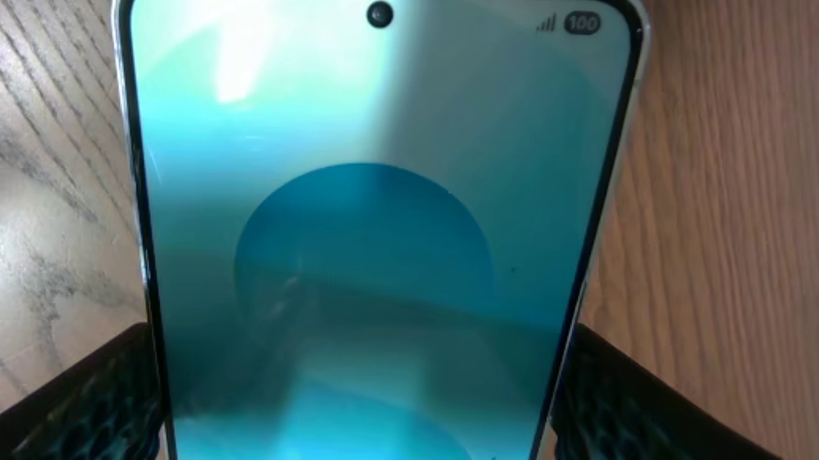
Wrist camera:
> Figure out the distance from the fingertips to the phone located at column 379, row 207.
0.034 m
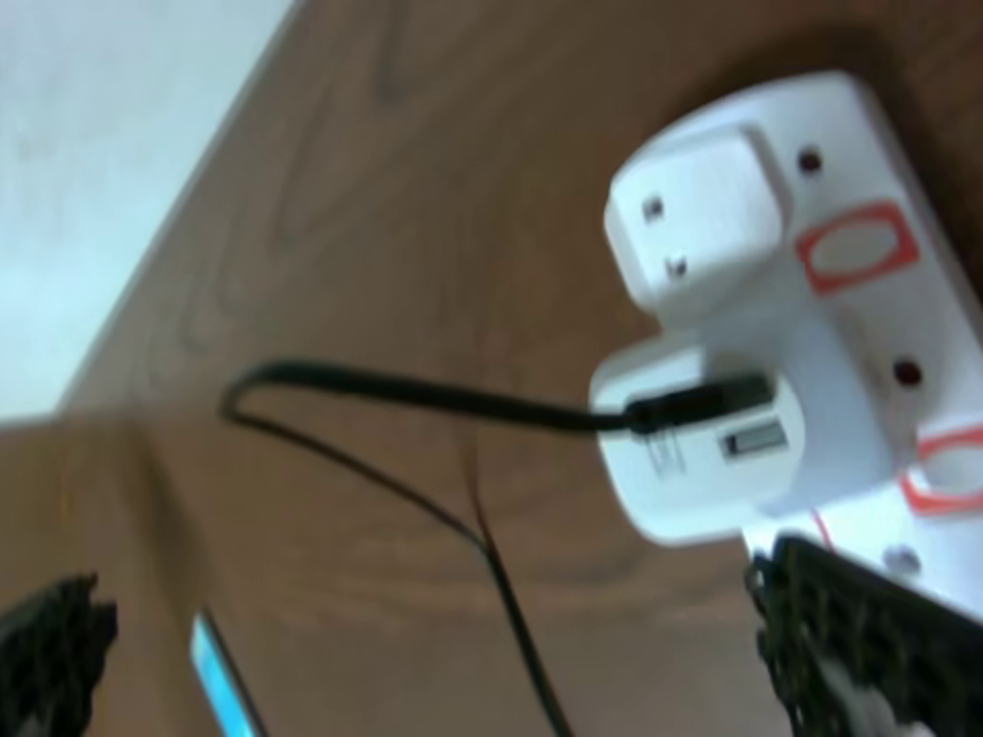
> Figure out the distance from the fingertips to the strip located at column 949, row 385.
0.134 m
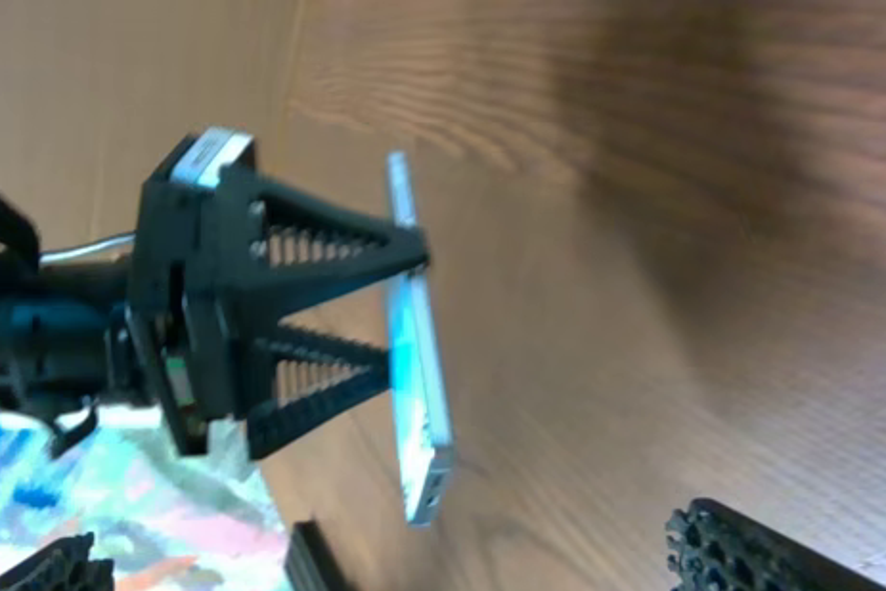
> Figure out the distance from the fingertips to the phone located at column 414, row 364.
0.120 m
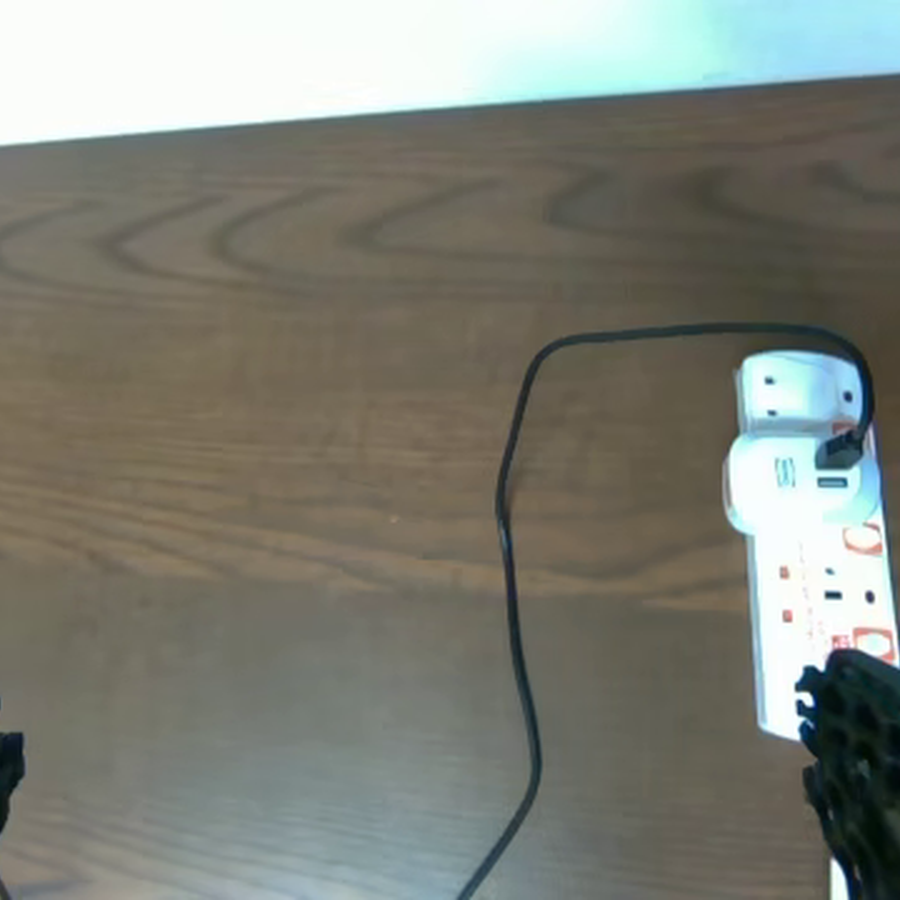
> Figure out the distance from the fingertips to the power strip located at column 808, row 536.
0.395 m
